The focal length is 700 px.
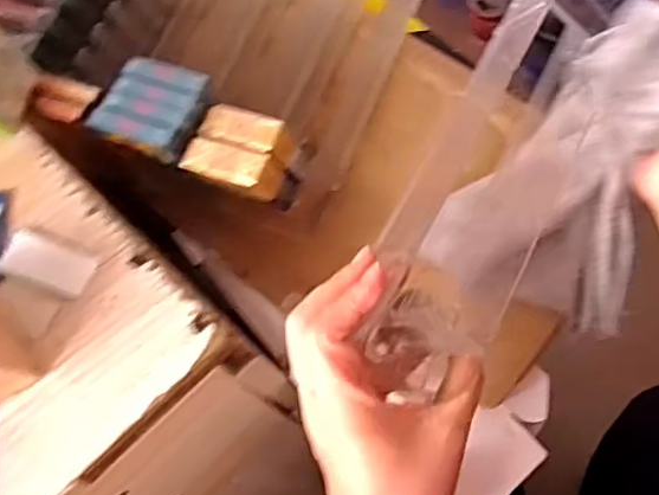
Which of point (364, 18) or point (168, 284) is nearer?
point (168, 284)

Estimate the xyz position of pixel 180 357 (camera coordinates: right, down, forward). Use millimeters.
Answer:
(-74, 57, 400)

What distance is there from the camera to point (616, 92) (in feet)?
1.246

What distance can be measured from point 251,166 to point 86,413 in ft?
0.540

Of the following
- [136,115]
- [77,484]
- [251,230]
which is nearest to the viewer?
[77,484]

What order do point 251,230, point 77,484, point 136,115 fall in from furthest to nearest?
point 251,230 > point 136,115 > point 77,484

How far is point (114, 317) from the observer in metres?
0.417

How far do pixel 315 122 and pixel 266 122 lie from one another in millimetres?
102

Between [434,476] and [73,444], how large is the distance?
18.5 cm

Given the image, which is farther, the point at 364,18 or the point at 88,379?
the point at 364,18

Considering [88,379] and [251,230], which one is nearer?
[88,379]

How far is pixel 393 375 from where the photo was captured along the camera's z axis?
1.190 feet

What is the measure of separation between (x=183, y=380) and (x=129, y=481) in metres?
0.082

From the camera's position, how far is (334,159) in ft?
1.787

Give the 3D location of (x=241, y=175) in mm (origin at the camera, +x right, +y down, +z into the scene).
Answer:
(-50, -46, 452)

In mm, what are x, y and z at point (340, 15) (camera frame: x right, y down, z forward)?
(13, -199, 598)

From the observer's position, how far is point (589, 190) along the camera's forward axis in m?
0.425

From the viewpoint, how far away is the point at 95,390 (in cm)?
40.3

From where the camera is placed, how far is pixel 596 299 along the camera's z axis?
45.9cm

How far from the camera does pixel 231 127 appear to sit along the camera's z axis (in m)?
0.468

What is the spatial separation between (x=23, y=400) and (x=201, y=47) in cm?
31.4

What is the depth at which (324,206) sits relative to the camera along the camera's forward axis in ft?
1.748

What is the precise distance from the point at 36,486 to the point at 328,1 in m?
0.418
